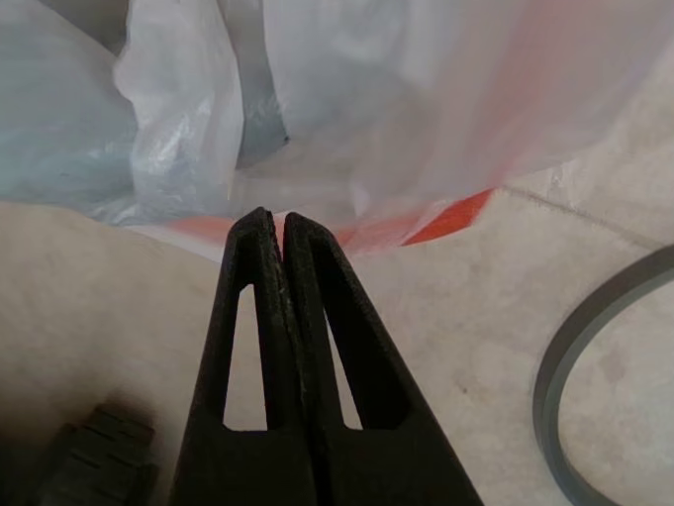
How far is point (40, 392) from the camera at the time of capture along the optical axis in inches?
19.18

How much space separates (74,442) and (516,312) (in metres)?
0.305

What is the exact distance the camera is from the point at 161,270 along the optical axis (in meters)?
0.436

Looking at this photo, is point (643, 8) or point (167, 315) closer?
point (643, 8)

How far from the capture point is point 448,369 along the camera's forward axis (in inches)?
18.04

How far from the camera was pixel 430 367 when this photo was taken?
45.9cm

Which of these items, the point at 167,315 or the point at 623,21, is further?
the point at 167,315

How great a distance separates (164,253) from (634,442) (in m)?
0.350

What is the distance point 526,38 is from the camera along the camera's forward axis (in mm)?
341

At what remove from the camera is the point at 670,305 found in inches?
16.91

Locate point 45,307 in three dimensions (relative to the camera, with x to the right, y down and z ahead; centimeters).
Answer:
(-22.1, 4.1, 45.3)

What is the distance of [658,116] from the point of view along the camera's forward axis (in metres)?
0.381

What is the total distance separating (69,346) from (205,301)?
12.0 centimetres

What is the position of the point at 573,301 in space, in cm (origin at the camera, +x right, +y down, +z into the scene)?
(14.6, 3.1, 43.2)

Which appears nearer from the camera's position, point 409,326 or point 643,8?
point 643,8

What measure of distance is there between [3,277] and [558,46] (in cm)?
39.5

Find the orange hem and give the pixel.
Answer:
[447, 216]

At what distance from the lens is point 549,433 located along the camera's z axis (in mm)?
466
